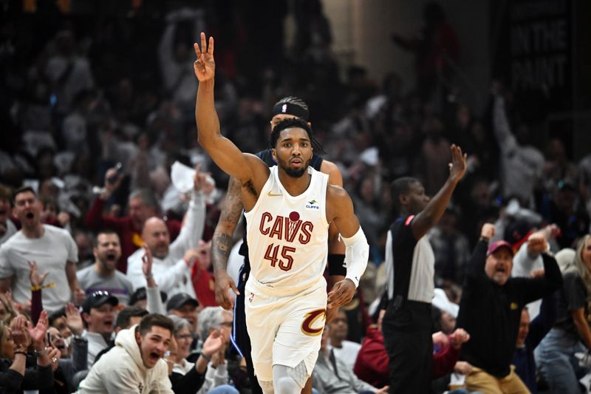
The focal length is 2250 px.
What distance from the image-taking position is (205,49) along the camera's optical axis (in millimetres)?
12875

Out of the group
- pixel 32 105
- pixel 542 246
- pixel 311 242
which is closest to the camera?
pixel 311 242

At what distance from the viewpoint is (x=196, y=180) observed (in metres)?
21.7

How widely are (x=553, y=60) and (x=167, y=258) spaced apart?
1422cm

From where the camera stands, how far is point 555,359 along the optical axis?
20750 millimetres

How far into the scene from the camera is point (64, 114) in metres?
31.7

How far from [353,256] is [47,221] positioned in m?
9.15

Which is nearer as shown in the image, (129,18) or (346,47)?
(129,18)

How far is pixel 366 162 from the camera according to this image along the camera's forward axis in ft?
106

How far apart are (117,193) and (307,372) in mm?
14560

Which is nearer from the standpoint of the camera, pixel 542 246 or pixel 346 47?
pixel 542 246

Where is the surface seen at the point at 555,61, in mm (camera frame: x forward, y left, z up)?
(34812, -4024, 2089)

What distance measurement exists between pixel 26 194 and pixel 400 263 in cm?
414

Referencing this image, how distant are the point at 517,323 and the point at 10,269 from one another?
176 inches

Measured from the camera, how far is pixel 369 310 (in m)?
25.1

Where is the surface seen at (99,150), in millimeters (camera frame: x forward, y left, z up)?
(30875, 2688, 638)

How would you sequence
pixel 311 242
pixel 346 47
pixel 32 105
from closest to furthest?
pixel 311 242 < pixel 32 105 < pixel 346 47

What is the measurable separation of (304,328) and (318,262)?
436 millimetres

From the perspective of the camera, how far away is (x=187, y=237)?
22250 mm

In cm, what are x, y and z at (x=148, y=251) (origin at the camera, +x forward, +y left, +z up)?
(1931, 126, -47)

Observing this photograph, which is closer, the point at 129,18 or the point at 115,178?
the point at 115,178

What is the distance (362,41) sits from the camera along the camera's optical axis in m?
40.9

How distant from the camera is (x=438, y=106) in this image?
122 ft
